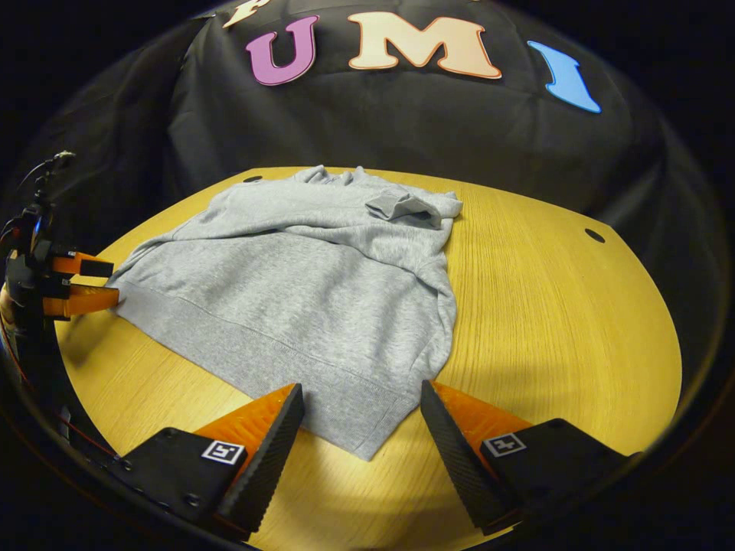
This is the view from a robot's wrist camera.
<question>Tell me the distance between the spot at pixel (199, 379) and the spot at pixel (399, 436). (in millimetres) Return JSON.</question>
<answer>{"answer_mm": 163}</answer>
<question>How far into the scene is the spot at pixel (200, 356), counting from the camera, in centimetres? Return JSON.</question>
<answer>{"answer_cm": 16.4}</answer>
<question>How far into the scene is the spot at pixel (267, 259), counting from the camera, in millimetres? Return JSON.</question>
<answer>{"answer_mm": 268}</answer>
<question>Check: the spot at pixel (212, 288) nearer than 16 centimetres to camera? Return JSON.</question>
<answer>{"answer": false}</answer>
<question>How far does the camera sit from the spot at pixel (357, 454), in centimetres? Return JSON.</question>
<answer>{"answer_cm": 11.6}</answer>
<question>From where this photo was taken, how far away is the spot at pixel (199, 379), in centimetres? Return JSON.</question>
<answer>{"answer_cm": 15.0}</answer>
